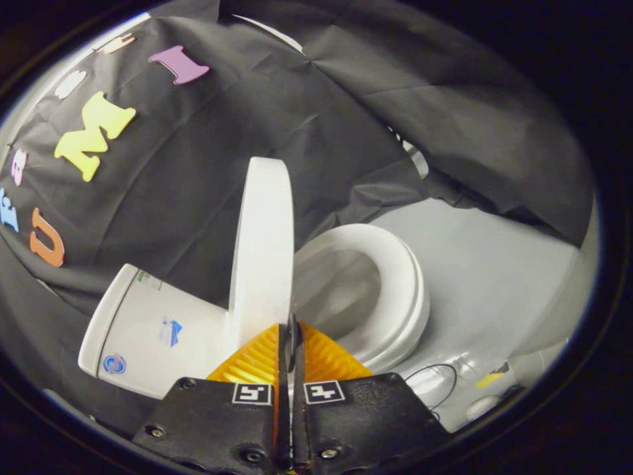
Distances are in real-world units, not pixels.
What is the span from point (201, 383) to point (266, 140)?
849 mm

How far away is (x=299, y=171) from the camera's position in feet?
2.645

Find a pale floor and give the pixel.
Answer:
(485, 277)

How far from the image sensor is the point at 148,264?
0.744m

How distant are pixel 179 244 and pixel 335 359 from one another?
3.004 feet

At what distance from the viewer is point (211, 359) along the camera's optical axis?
316 millimetres

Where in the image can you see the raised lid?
(264,244)

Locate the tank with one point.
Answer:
(150, 330)

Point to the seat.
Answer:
(401, 290)

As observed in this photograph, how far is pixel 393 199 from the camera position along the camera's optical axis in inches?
33.74

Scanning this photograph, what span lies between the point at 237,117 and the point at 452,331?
1.062 meters

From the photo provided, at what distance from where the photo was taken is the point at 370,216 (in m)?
0.943

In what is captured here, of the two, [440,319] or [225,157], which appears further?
[225,157]

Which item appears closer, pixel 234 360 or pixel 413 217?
pixel 234 360

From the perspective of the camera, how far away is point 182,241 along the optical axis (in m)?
0.787

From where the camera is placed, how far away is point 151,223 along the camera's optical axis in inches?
26.77

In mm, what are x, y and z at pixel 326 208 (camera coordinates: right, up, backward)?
(46, 142, -914)

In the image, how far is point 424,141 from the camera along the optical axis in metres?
0.536

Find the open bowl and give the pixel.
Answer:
(340,290)

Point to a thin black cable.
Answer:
(455, 379)

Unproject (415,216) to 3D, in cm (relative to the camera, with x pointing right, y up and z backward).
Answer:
(41.8, 10.2, -81.7)

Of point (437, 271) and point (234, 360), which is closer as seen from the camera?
point (234, 360)

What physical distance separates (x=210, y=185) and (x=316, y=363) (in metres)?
0.826
